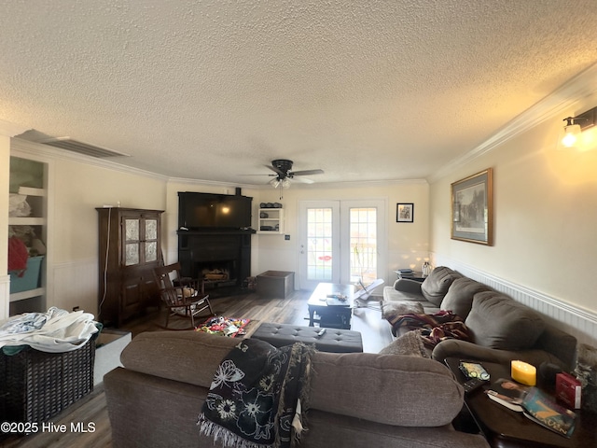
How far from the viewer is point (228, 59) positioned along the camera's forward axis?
1355mm

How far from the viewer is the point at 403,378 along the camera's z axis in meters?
0.87

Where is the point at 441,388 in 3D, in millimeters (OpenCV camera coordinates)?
(473, 544, 833)

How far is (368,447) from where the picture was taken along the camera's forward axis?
0.84 meters

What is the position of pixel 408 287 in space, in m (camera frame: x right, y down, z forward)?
(1.67, 0.97, 3.84)

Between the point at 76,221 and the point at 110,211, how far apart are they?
40cm

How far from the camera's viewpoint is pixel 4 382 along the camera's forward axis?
5.88ft

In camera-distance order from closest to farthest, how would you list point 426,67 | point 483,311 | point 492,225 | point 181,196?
point 426,67 < point 483,311 < point 492,225 < point 181,196

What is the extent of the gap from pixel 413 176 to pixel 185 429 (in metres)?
4.83

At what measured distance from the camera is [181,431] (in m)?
1.06

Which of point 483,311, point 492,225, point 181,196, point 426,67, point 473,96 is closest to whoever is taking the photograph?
point 426,67

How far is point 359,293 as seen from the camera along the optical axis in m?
4.19

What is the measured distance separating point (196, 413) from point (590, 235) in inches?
93.4

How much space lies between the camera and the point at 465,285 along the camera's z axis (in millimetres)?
2678

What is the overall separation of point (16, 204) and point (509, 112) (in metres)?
4.93

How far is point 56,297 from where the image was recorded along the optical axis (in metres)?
3.13

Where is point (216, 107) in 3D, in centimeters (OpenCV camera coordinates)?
(-62, -88, 192)

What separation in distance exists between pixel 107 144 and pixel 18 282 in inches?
71.7

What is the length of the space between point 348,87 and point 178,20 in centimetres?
99

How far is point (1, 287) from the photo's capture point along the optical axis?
2260 mm

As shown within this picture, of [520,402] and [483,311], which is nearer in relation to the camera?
[520,402]

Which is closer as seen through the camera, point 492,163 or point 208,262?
point 492,163
